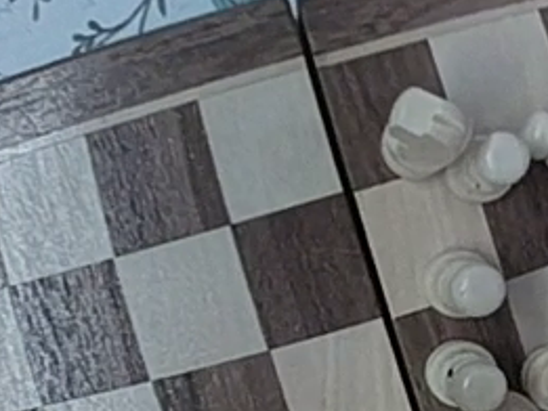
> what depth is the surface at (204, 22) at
7 inches
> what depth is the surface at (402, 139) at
5 inches
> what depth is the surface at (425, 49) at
7 inches
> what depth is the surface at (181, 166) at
7 inches
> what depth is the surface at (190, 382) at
7 inches
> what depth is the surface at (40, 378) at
7 inches
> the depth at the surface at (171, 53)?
7 inches
